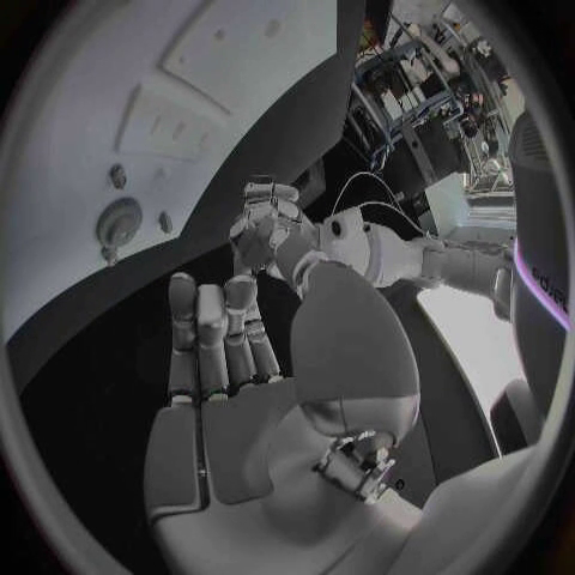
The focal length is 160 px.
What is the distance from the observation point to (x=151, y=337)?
517mm

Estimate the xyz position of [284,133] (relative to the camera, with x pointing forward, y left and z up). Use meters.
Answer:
(0.273, -0.003, 0.251)

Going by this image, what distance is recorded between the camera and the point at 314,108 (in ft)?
0.801

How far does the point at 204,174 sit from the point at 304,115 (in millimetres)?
217

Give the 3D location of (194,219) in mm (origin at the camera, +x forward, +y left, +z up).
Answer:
(311, 193, 118)

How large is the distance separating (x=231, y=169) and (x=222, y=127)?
11.5 cm

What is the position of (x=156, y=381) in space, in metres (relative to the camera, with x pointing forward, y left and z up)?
(0.464, 0.484, -0.288)

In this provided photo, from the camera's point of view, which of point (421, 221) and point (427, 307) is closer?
point (427, 307)

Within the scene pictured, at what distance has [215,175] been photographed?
0.237 metres

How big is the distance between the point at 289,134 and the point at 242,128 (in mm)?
151

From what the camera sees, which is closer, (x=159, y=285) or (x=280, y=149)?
(x=280, y=149)

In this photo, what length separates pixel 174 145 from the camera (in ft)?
0.390

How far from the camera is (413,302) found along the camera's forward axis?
2.106 m

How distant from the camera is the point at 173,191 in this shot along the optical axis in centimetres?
18.1

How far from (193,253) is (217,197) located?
0.228 m

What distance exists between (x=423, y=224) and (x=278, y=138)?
3.733 meters

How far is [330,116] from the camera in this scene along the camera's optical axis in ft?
1.003

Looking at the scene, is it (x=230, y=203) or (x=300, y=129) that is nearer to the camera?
(x=300, y=129)

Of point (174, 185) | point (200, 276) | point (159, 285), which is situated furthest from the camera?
point (200, 276)

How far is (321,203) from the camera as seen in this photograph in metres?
2.515

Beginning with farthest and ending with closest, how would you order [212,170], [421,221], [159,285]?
1. [421,221]
2. [159,285]
3. [212,170]

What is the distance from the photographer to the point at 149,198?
15.1cm

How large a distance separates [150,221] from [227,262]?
86.8cm
